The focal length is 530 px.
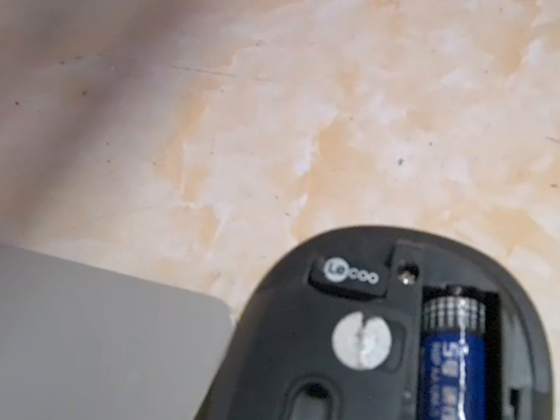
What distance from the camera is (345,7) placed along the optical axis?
0.23 meters

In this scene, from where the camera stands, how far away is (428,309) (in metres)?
0.09

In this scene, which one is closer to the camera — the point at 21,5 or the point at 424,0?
the point at 424,0

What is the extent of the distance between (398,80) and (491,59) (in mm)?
35

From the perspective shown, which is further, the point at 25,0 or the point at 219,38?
the point at 25,0

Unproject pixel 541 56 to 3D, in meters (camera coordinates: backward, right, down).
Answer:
(-0.187, 0.094, -0.051)

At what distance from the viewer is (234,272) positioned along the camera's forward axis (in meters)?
0.15

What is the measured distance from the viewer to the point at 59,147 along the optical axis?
19.5 cm

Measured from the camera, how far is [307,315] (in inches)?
3.65

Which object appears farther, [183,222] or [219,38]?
[219,38]

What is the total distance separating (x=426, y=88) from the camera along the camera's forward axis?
185 millimetres

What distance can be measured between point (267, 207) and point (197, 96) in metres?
0.06

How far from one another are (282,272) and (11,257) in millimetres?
83

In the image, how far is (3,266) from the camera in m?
0.15

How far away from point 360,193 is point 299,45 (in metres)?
0.08

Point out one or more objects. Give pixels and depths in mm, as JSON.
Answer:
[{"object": "wireless mouse receiver", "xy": [354, 277], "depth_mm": 96}]

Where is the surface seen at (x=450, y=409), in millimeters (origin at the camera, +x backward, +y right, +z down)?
(-82, 28, 31)

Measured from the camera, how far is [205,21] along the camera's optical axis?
0.23 meters
